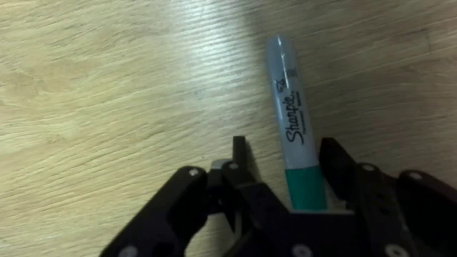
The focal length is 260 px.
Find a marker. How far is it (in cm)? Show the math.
Location: (304, 173)
Edge pixels: (279, 126), (309, 120)
Span in pixels = √((309 − 279)² + (126 − 120)²) = 31 px
Actual span ≈ 1.9 cm
Distance from the camera = focal length × actual span ÷ span in pixels = 260 × 1.9 ÷ 31 = 15.9 cm
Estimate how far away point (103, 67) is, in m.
0.195
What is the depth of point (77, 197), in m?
0.196
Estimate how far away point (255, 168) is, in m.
0.182
